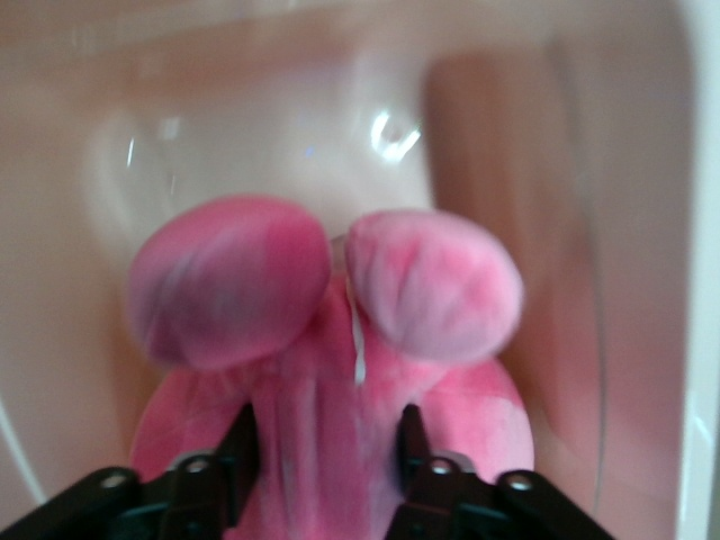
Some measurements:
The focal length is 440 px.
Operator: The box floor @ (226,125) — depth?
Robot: Approx. 21.9 centimetres.
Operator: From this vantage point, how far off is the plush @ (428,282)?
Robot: Approx. 15.5 centimetres.
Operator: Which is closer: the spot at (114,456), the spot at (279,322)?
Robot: The spot at (279,322).
